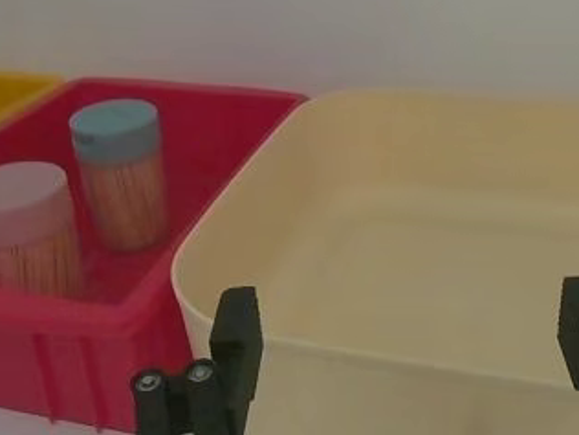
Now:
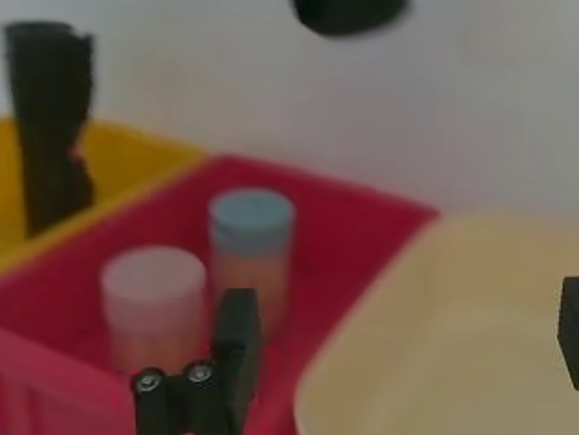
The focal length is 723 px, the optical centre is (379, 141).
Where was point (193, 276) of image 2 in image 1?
[55, 183]
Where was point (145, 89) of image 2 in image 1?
out of view
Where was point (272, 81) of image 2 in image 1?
out of view
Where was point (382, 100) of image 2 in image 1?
out of view
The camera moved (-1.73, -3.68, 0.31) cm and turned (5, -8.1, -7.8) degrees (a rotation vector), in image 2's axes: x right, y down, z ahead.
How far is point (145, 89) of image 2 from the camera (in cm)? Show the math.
Same point in image 1: out of view, so can't triangulate
Estimated depth ≈ 62.4 cm
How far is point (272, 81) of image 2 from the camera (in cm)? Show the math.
Same point in image 1: out of view, so can't triangulate
Estimated depth ≈ 56.9 cm
